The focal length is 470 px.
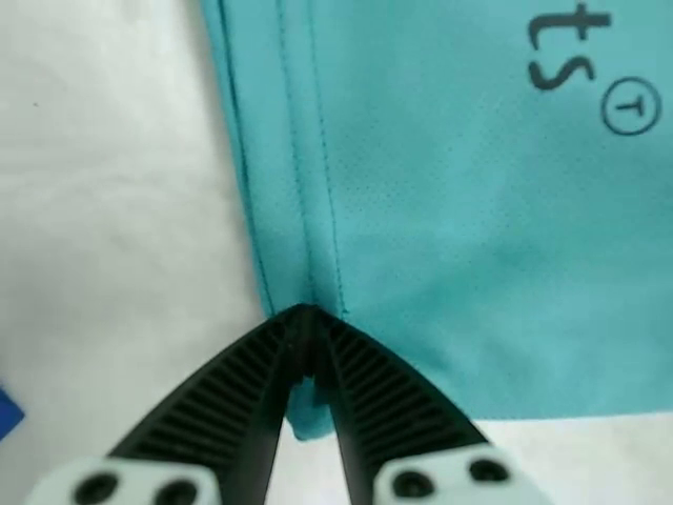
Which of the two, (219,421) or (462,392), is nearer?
(219,421)

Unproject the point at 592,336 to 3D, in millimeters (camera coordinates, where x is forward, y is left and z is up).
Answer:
(128, -69, -23)

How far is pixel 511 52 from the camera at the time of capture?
11.3 cm

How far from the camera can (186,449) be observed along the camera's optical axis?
84 millimetres

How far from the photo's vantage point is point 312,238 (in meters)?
0.120

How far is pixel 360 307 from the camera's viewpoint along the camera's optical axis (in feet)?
0.412

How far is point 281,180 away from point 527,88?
0.064 meters

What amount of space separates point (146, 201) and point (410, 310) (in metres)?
0.072

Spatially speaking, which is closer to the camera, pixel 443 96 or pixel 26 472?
pixel 443 96

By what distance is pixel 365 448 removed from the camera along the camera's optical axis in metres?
0.085

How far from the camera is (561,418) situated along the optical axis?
0.131m

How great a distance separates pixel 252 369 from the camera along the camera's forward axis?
0.340 ft

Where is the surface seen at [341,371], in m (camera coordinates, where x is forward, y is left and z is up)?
(0.103, -0.001, -0.026)

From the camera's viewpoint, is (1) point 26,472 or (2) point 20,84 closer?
(2) point 20,84

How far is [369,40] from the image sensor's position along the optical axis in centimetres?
10.9

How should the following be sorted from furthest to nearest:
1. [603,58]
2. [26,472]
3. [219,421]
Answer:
[26,472] > [603,58] > [219,421]

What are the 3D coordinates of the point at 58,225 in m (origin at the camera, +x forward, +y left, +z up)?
(0.118, 0.069, 0.006)

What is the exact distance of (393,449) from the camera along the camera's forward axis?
3.31 inches

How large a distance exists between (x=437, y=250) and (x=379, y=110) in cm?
3.8

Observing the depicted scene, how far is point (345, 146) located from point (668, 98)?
8.0 cm

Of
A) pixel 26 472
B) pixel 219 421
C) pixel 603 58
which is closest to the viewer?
pixel 219 421

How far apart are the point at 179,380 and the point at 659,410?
132 millimetres

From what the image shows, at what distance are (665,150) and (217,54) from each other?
111 mm
